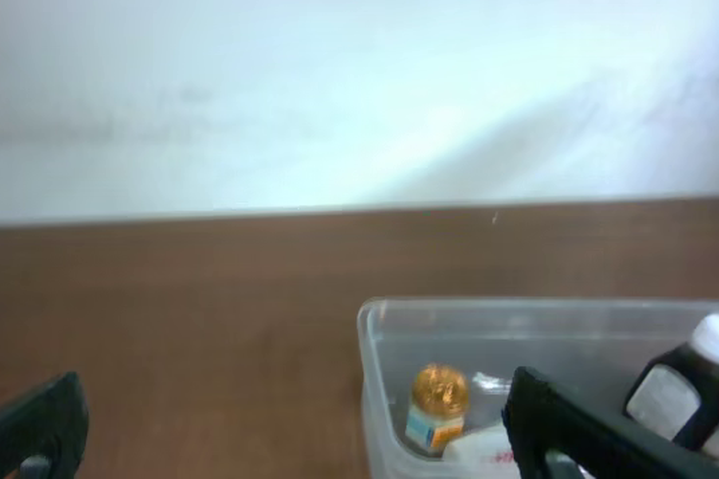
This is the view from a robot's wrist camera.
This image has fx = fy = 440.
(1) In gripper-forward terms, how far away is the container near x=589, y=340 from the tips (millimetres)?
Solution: 205
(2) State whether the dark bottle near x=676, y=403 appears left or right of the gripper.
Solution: right
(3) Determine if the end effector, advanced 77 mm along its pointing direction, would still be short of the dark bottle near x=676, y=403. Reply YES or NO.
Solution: YES
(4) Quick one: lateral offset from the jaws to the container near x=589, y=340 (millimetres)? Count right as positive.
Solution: 231
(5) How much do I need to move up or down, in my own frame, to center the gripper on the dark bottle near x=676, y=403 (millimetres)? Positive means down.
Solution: 175
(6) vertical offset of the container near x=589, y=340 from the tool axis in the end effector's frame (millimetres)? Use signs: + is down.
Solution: 153
